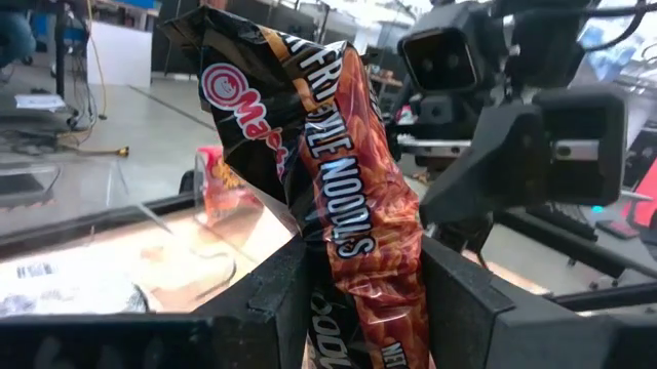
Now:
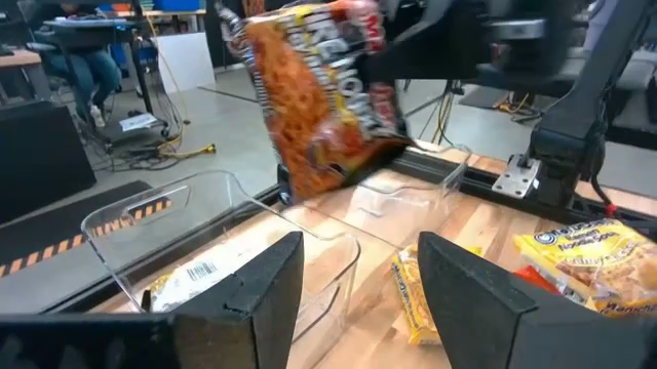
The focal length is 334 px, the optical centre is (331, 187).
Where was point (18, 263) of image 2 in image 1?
out of view
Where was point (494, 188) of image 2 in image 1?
hidden
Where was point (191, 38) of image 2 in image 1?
[135, 35]
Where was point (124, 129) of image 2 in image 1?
[19, 106]
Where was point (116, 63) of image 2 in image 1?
[32, 32]
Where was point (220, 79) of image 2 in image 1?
[156, 84]
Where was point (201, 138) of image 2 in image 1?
[115, 138]
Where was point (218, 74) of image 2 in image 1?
[155, 78]
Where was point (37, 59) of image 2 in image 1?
out of view
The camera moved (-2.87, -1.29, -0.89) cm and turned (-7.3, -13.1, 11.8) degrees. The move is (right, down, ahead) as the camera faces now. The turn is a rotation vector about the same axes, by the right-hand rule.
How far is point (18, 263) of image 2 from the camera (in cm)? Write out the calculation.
Match in image 1: out of view, so can't triangulate
Depth ≈ 160.4 cm
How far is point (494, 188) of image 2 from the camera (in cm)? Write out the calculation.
Match in image 1: hidden, so can't triangulate
Depth ≈ 55.9 cm
